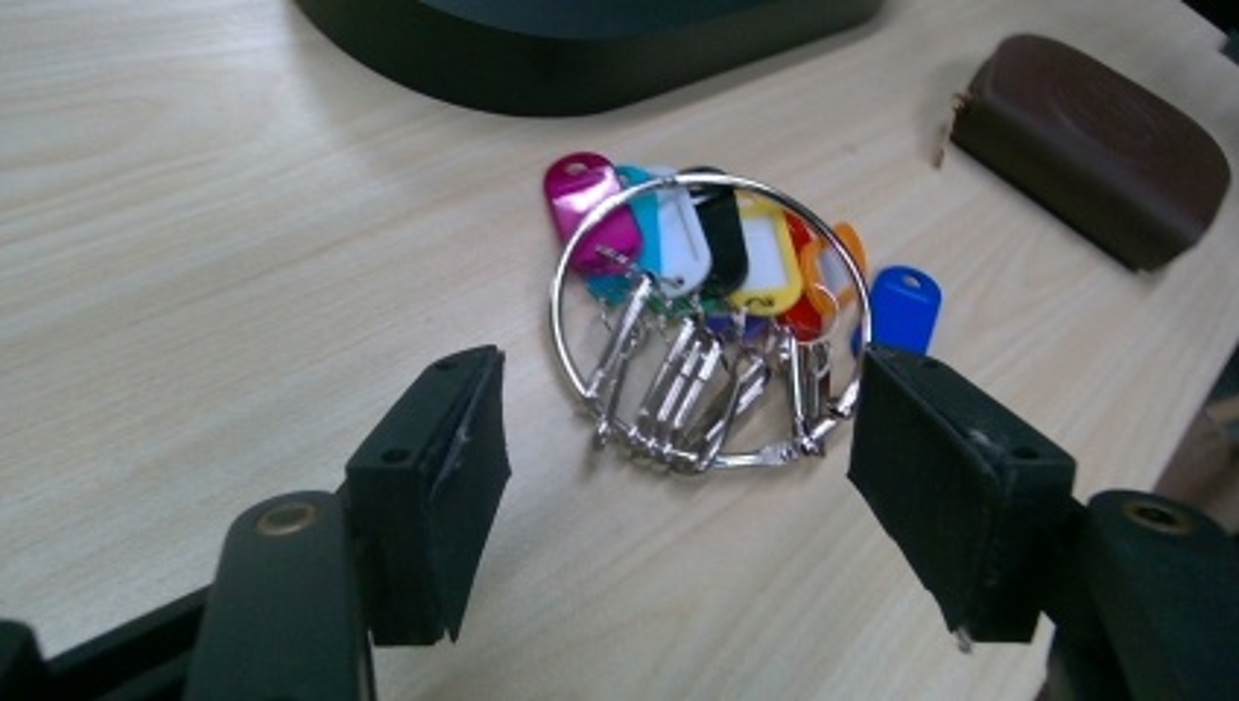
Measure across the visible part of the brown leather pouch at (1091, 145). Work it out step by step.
Physical span ≈ 10.2 cm
Edge pixels: (981, 69), (1209, 227)
Span in the image = √((1209 - 981)² + (227 - 69)²) = 277 px
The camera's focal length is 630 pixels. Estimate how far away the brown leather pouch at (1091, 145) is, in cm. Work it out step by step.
Depth = focal length × physical span / span in the image = 630 × 10.2 / 277 = 23.2 cm
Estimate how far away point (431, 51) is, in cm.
17.8
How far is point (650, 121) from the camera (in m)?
0.216
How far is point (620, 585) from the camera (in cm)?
13.8
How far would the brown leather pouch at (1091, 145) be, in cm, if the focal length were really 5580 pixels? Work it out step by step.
Depth = focal length × physical span / span in the image = 5580 × 10.2 / 277 = 205.5 cm
